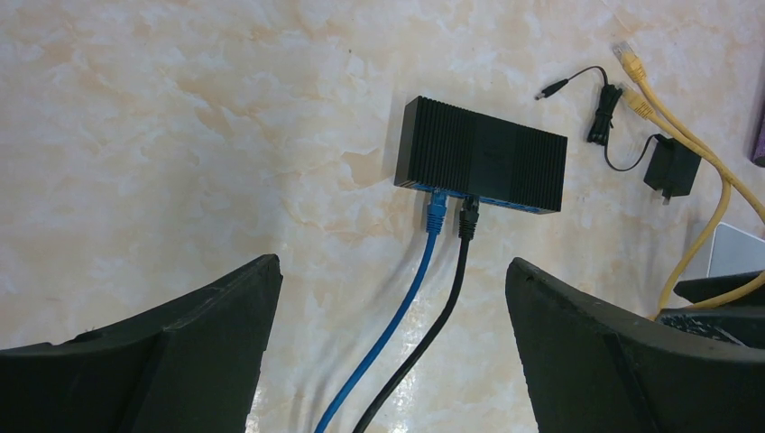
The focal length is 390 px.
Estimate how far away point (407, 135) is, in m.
0.296
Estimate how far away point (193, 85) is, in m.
0.267
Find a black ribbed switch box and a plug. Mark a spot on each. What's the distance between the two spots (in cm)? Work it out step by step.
Black ribbed switch box: pixel (471, 153), depth: about 30.1 cm
Plug: pixel (673, 167), depth: about 37.4 cm
Difference across the image: about 21.2 cm
Depth difference = 37.4 - 30.1 = 7.3 cm
Total distance = sqrt(difference across the image^2 + depth difference^2) = sqrt(21.2^2 + 7.3^2) = 22.4 cm
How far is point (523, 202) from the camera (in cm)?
31.3
